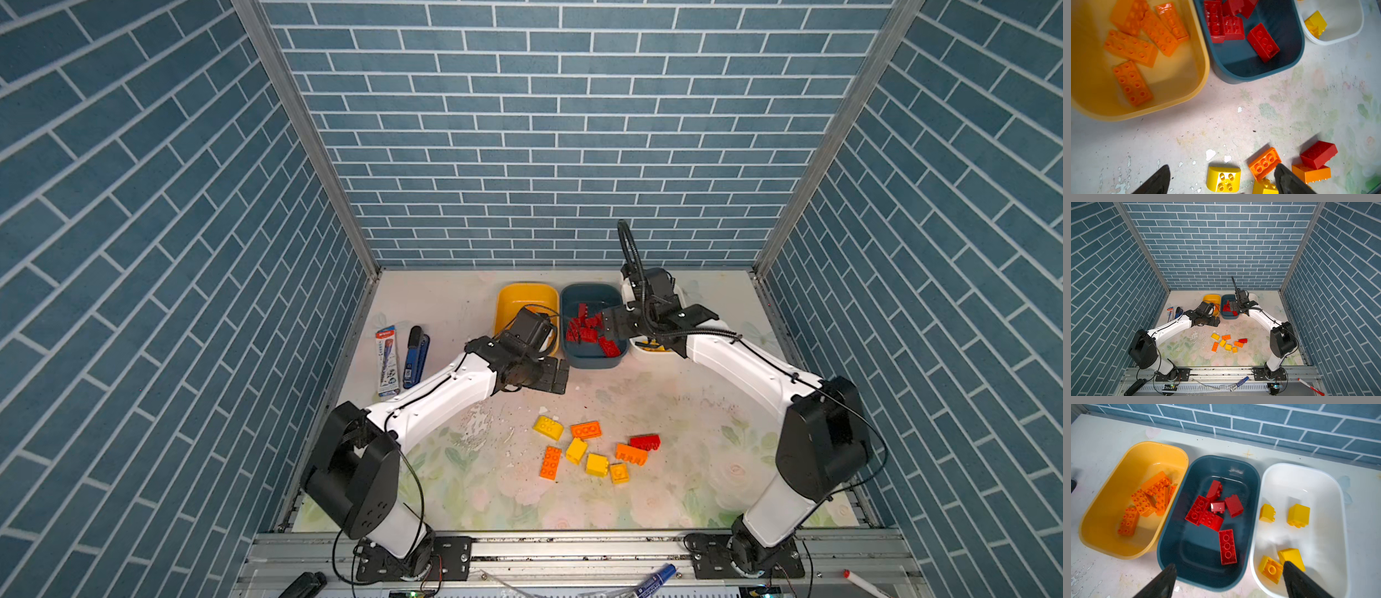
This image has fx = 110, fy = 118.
1. Report fingertip-to-yellow tub located at column 1104, row 538 range.
(A) 300 mm
(B) 63 mm
(C) 656 mm
(D) 137 mm
A
2. gripper pushed 300 mm where it points... still short of the white tub located at column 1322, row 479?
(A) No
(B) Yes
A
3. For alignment with the teal tub located at column 1238, row 471, would you move the gripper left or right?
(A) left
(B) right
B
4. Left or right: which way must the jaws travel to line up with the white tub located at column 1322, row 479?
(A) right
(B) left
A
5. How far above or below the gripper's pointing line does the teal tub located at column 1238, row 471 sit in the in-hand camera?
(A) 33 mm down
(B) 33 mm up
B
6. Vertical offset of the white tub located at column 1322, row 479 w.r.t. gripper axis, gripper frame.
(A) 23 mm up
(B) 23 mm down
A
7. Would moving the gripper 300 mm in its pointing direction leave it still before the teal tub located at column 1238, row 471?
(A) No
(B) Yes
A
